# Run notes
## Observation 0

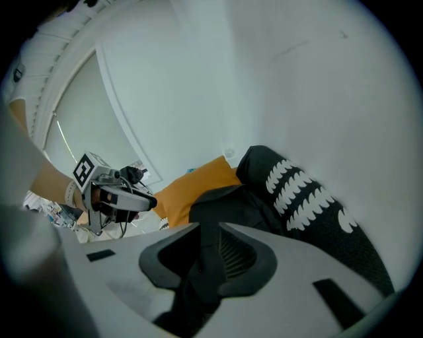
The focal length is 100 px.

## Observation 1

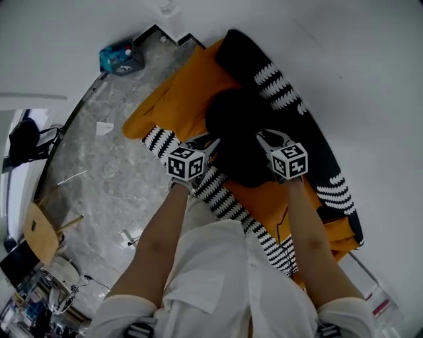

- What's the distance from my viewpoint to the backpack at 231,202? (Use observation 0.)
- 246 mm.
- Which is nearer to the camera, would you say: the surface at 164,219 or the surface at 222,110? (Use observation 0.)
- The surface at 164,219.
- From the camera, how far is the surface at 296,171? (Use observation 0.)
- 204 mm.
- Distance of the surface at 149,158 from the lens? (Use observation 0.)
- 1038 mm.
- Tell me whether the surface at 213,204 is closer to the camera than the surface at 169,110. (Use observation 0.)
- Yes.
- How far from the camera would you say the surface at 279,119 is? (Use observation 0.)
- 225 mm.
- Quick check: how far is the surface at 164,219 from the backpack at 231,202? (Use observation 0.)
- 373 mm.
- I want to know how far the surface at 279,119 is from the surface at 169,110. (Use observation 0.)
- 929 mm.
